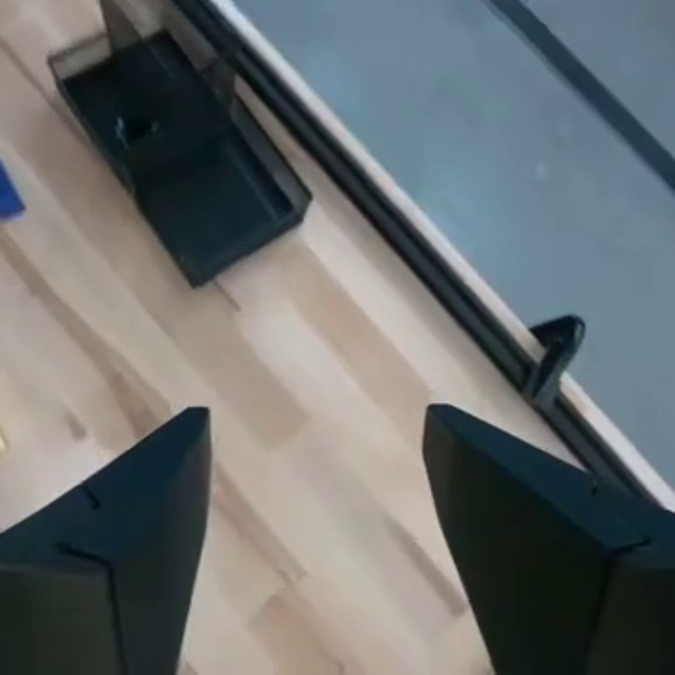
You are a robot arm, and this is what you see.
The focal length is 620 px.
How far away does the organizer at (182, 152) sit from the point where this was shot?
A: 26.6 centimetres B: 47.5 centimetres
Answer:
B
Determine the physical width of the organizer at (182, 152).
A: 10.5 centimetres B: 5.0 centimetres
Answer:
A
